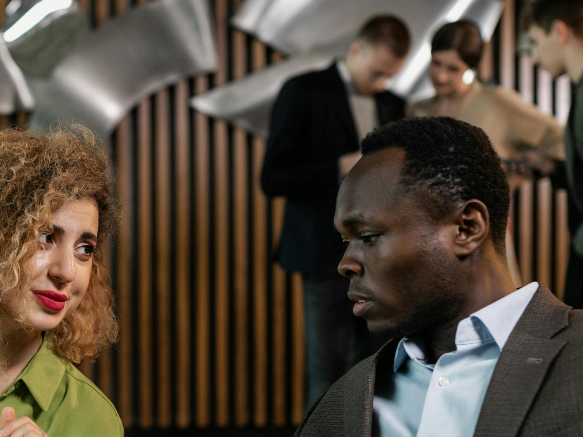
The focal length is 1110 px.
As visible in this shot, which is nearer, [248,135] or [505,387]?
[505,387]

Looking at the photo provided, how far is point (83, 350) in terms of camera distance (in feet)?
6.55

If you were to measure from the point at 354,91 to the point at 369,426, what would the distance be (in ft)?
9.92

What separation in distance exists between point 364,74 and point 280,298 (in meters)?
2.02

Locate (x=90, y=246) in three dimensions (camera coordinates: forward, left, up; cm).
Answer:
(188, 34, -5)

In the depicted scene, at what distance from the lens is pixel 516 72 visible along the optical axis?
645 centimetres

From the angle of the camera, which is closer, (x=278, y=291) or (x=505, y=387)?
(x=505, y=387)

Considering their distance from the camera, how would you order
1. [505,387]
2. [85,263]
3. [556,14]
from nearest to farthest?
1. [505,387]
2. [85,263]
3. [556,14]

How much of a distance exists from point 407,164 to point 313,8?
15.3 ft

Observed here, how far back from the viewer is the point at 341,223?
1.65 metres

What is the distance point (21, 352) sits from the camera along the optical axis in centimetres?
185

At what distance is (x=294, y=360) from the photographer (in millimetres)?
6213

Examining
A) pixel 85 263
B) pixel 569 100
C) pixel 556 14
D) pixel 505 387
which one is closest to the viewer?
pixel 505 387

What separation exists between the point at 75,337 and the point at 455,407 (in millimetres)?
735

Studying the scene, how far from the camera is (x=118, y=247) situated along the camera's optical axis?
608 cm

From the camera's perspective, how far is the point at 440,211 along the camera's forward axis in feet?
5.29

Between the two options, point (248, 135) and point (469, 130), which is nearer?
point (469, 130)

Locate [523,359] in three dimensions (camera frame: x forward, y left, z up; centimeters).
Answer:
(151, -31, -19)

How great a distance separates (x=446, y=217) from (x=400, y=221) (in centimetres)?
7

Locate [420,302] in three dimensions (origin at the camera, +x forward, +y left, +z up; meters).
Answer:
(1.62, -0.18, -0.12)

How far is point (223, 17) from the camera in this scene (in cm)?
617

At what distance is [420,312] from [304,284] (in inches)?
120

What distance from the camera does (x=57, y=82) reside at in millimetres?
5920
